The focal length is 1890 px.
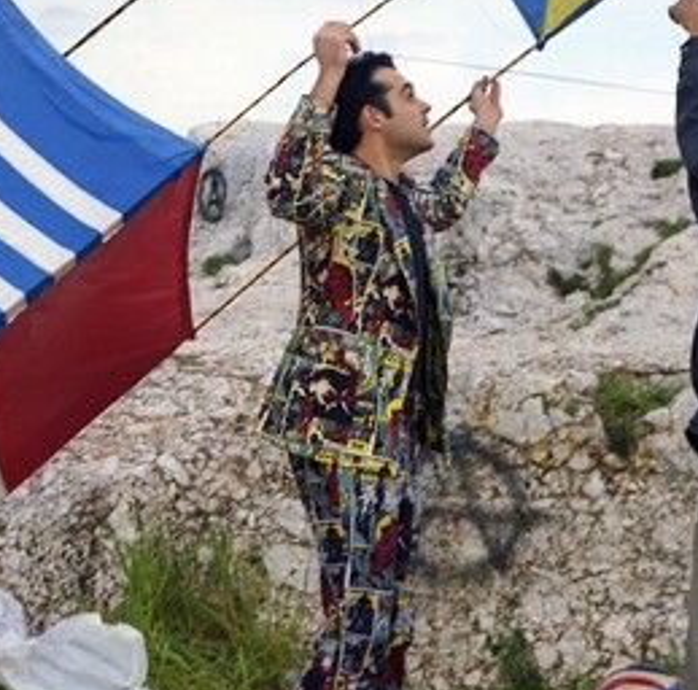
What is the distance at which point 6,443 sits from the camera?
192 inches

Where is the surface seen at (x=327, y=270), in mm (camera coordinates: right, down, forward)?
(-52, -174, 4468)

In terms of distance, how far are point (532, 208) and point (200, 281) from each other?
5.81ft

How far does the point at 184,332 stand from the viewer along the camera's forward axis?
4944 millimetres

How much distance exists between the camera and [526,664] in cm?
645

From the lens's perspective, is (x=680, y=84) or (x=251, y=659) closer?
(x=680, y=84)

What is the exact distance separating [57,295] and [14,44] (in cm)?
69

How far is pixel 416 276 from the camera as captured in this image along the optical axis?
4501 mm

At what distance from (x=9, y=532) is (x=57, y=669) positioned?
946 millimetres

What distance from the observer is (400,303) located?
4498 mm

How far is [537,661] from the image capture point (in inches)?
254

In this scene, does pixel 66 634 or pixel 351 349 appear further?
pixel 66 634

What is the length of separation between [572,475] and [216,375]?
1754 mm

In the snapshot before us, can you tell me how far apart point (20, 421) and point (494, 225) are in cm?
488

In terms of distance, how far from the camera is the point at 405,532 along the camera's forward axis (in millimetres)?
4521

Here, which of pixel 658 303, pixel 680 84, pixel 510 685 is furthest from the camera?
pixel 658 303

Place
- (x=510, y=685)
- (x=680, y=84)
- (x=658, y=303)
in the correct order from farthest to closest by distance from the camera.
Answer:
(x=658, y=303)
(x=510, y=685)
(x=680, y=84)

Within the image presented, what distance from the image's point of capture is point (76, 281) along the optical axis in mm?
4635

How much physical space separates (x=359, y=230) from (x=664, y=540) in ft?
8.45

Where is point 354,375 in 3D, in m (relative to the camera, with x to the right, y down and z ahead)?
(0.01, 0.07, 4.40)

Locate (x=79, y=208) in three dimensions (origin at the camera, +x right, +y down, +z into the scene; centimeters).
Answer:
(-66, -33, 458)

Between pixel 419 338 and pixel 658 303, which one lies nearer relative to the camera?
pixel 419 338

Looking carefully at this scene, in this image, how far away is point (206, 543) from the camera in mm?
6920
